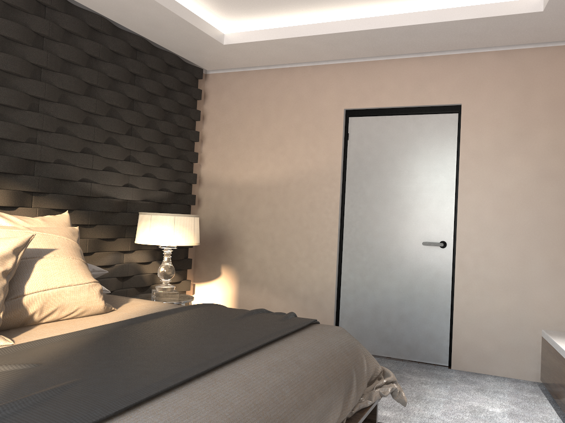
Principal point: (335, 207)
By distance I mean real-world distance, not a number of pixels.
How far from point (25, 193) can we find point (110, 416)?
7.74 feet

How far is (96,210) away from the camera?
3.51 metres

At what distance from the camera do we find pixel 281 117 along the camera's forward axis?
445 cm

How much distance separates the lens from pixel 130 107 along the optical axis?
12.5 ft

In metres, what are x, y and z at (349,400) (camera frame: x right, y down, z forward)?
(0.06, 0.82, 2.05)

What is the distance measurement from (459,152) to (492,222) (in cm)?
60

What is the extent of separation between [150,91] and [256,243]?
1585 mm

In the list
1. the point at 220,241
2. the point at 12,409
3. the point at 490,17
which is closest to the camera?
the point at 12,409

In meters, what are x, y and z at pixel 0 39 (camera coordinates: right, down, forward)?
(-1.95, -0.97, 2.82)

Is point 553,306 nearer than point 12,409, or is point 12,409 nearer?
point 12,409

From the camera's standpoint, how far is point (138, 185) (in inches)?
153

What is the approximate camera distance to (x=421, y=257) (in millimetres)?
3968

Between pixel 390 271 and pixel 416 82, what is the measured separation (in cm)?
158

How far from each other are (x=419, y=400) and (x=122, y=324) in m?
1.93

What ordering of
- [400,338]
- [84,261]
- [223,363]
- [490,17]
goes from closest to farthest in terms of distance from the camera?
[223,363] → [84,261] → [490,17] → [400,338]

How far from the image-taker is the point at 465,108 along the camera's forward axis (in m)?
3.85

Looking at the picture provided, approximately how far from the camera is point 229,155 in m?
4.63

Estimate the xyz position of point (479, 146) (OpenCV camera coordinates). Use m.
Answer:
(1.12, -0.47, 3.79)

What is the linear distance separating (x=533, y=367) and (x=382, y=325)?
1.19 meters

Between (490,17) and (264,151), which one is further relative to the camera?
(264,151)

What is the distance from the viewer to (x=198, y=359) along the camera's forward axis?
160 cm

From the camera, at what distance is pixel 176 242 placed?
3459mm

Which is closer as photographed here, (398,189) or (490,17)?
(490,17)
